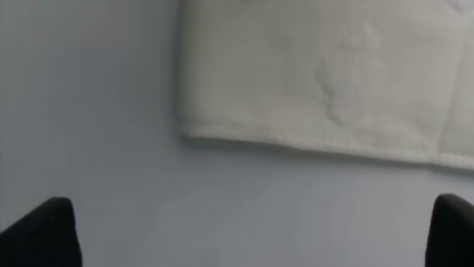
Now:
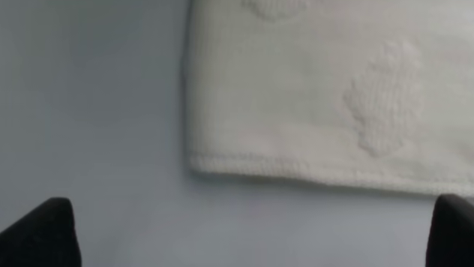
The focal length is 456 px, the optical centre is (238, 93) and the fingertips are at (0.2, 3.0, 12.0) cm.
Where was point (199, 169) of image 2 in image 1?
[188, 134]
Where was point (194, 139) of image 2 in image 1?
[184, 107]
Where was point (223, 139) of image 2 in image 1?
[209, 108]
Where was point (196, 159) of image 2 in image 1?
[185, 125]
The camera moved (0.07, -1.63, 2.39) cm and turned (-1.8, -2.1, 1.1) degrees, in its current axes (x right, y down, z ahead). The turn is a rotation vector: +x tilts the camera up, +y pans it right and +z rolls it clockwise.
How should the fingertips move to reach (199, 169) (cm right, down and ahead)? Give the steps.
Match in image 1: (188, 134)
Lens distortion: small
With the camera's turn undone = (188, 134) rotated by (1.8, 2.1, -1.1) degrees = (206, 120)
Shift in y = 120 - 169 = -49 px
Pixels from centre = 120 - 93 = 27 px
Depth = (focal length * move down - pixels from centre * move ahead) / shift = (456 * (-1.63) - 27 * 2.39) / (-49) = (-743.28 - 64.53) / (-49) = -807.81 / (-49) = 16.5 cm
Right of the camera = (x - centre x) * depth / focal length = (199 - 238) * 16.5 / 456 = -1.4 cm
Down from the camera = (y - centre y) * depth / focal length = (169 - 93) * 16.5 / 456 = 2.8 cm
Offset = (right, down, depth) - fingertips = (-1.4, 2.8, 16.5) - (0.2, 3.0, 12.0) = (-1.6, -0.2, 4.5) cm
If I closed now, would that point be between the fingertips? no
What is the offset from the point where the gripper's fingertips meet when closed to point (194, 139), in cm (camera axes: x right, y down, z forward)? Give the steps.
Match in image 1: (184, 107)
Lens distortion: small
With the camera's turn undone = (184, 107) rotated by (1.8, 2.1, -1.1) degrees = (201, 94)
Shift in y = 94 - 139 = -45 px
Pixels from centre = 94 - 93 = 1 px
Depth = (focal length * move down - pixels from centre * move ahead) / shift = (456 * (-1.63) - 1 * 2.39) / (-45) = (-743.28 - 2.39) / (-45) = -745.67 / (-45) = 16.6 cm
Right of the camera = (x - centre x) * depth / focal length = (194 - 238) * 16.6 / 456 = -1.6 cm
Down from the camera = (y - centre y) * depth / focal length = (139 - 93) * 16.6 / 456 = 1.7 cm
Offset = (right, down, depth) - fingertips = (-1.6, 1.7, 16.6) - (0.2, 3.0, 12.0) = (-1.8, -1.3, 4.6) cm
If I closed now, would that point be between the fingertips? no
